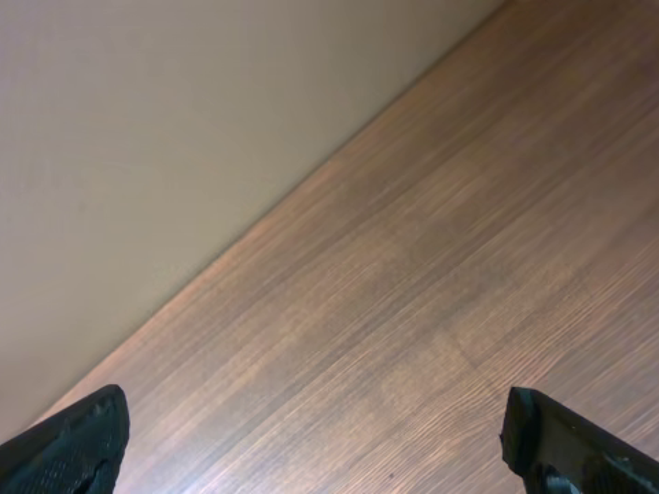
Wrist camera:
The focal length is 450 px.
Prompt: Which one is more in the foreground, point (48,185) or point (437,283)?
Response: point (48,185)

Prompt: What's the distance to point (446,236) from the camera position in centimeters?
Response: 53.4

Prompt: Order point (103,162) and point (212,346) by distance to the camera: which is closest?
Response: point (103,162)

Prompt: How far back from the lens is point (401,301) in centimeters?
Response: 52.1

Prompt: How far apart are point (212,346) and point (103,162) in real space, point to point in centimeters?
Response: 26.5

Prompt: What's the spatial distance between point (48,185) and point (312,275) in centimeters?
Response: 30.9

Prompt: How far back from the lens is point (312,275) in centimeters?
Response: 57.6

